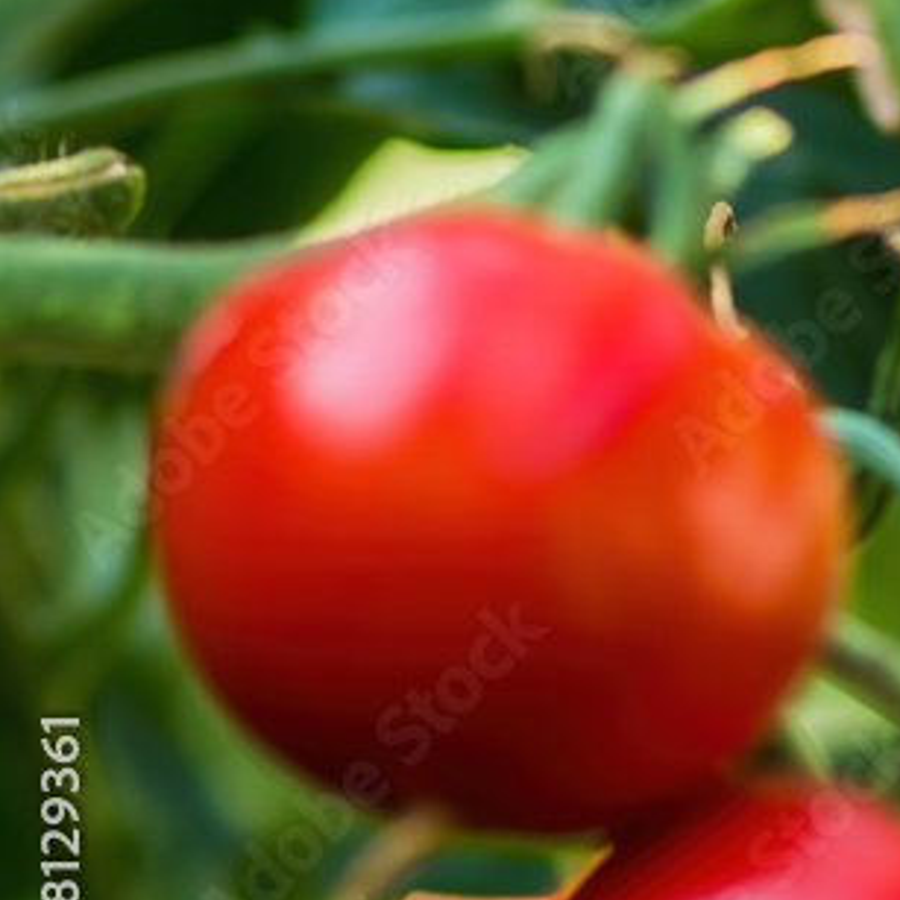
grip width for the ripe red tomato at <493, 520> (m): 0.045
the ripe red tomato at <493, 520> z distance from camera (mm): 317
